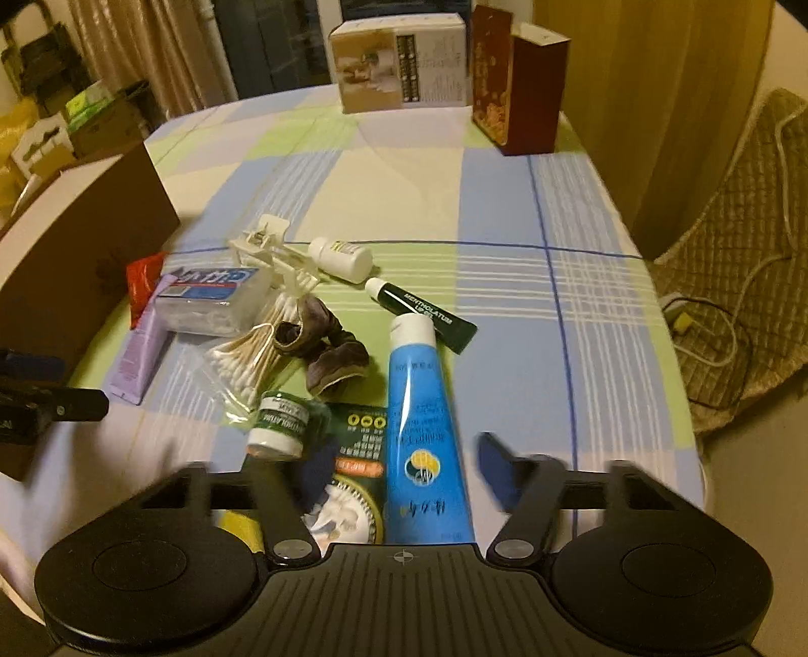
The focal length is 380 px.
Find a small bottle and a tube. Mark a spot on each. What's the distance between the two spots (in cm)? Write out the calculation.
Small bottle: pixel (346, 261), depth ≈ 27.3 cm
Tube: pixel (455, 331), depth ≈ 25.4 cm
Offset in the image plane ≈ 9.4 cm
Depth offset = 27.3 − 25.4 = 1.9 cm
Distance = √(offset in the image plane² + depth offset²) = √(9.4² + 1.9²) = 9.6 cm
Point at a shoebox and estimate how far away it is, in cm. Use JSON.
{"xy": [517, 60], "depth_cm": 27.7}
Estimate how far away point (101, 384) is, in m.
0.259
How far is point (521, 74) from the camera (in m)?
0.291
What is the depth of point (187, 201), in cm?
39.9
